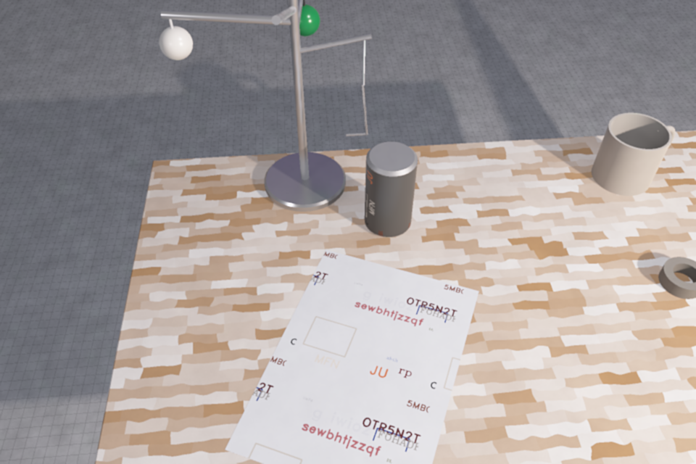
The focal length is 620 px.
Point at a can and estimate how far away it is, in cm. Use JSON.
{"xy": [389, 188], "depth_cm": 79.0}
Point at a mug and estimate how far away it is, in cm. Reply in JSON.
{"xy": [626, 161], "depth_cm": 87.7}
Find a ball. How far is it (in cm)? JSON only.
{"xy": [175, 43], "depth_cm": 74.9}
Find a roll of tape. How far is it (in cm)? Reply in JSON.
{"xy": [676, 283], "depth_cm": 78.5}
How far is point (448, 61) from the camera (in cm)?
255.1
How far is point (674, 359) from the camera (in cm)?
73.2
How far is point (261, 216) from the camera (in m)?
0.891
